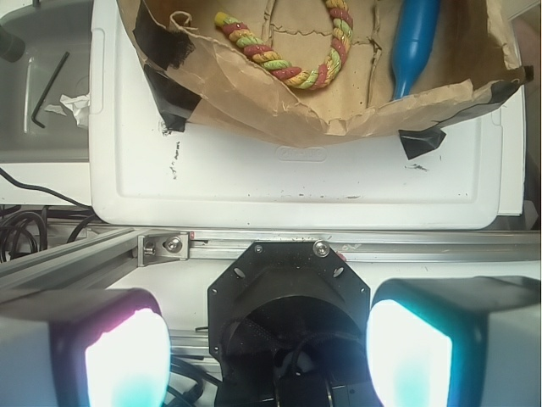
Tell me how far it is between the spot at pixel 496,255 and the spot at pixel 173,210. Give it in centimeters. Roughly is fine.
around 33 cm
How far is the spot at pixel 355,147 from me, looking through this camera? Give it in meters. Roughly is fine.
around 0.27 m
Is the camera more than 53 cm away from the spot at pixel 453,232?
nope
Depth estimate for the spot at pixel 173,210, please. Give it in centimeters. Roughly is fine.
around 27 cm
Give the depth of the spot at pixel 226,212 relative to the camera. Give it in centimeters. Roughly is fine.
around 27 cm
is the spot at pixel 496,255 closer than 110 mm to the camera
nope
